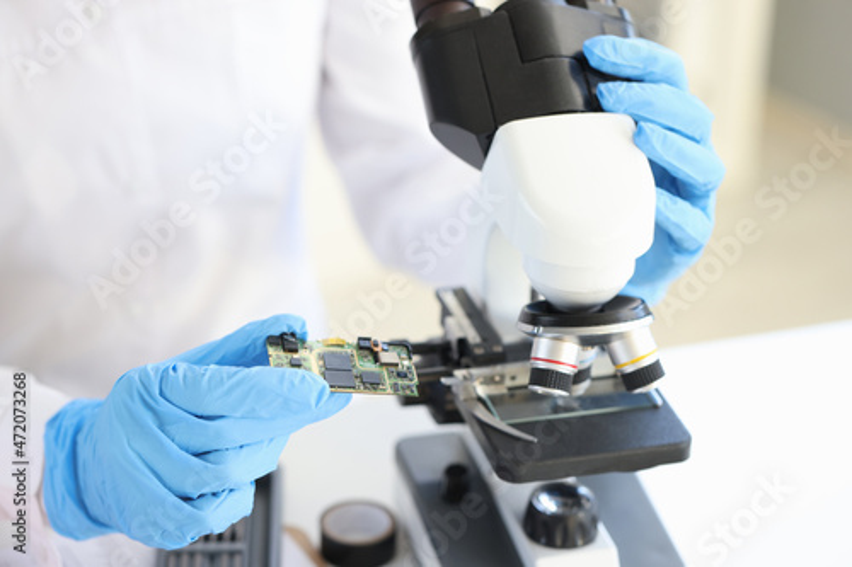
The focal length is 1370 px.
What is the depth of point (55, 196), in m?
0.86
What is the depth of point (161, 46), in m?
0.87
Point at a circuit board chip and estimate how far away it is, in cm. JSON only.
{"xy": [350, 363], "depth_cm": 66.3}
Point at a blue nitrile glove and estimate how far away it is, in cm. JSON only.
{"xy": [181, 441], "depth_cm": 65.5}
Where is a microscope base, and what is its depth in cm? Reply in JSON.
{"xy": [505, 515], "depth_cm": 73.8}
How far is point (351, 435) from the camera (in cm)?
91.2
